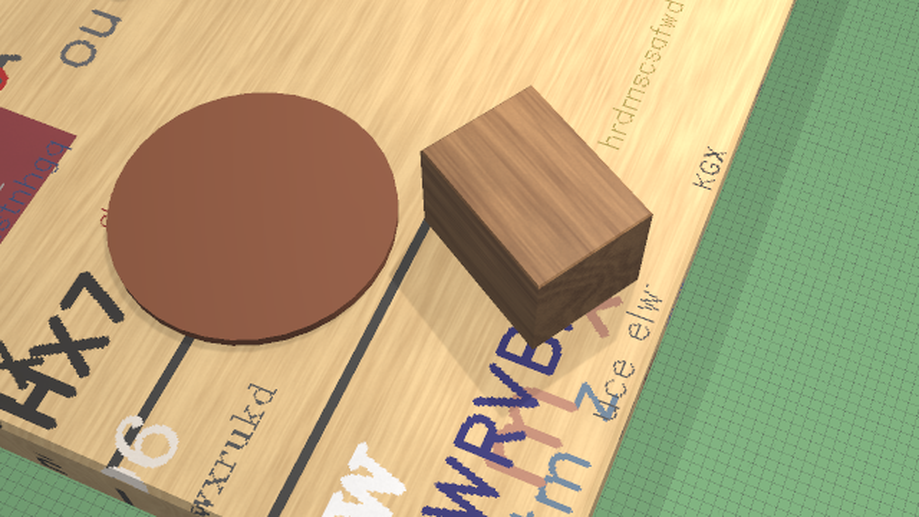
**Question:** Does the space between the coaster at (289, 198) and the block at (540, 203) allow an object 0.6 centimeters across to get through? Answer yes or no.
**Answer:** yes

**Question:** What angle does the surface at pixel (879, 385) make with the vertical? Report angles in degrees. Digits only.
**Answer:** 90

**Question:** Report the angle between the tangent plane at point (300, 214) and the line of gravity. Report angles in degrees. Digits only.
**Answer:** 90

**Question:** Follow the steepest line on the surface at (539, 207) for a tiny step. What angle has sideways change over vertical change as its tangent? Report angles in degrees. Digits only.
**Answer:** 90

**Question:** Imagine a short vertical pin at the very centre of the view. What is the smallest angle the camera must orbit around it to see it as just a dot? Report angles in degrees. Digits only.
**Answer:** 30

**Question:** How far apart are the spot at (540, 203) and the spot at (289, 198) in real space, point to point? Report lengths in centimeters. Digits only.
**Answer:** 9.1

